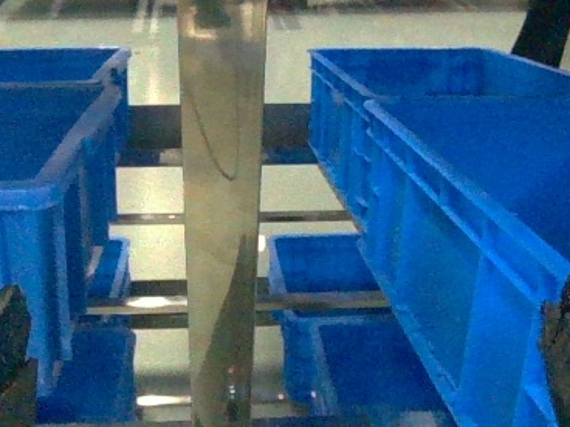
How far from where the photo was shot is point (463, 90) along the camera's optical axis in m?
1.142

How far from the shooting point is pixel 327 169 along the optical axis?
0.938 meters

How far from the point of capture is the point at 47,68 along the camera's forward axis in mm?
979

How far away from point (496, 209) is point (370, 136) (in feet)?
0.870

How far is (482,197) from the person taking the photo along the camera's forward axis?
40.8 cm

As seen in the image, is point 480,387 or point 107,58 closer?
point 480,387

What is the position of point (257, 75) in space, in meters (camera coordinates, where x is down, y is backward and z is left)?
(-0.062, -0.274, 0.012)

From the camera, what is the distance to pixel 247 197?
12.15 inches

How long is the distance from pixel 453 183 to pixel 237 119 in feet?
0.666

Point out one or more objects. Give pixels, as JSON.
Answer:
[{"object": "steel post", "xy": [222, 169]}]

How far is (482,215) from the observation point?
1.335 ft

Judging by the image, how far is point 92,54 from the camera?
0.983 m

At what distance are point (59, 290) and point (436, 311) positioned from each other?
0.289 m

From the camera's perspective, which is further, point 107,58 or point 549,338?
point 107,58

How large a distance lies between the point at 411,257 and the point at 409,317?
0.174 feet

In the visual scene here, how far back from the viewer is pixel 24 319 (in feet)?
0.319

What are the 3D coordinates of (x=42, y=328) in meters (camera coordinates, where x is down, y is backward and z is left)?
(0.083, -0.443, 0.174)

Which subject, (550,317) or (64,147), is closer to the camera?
(550,317)
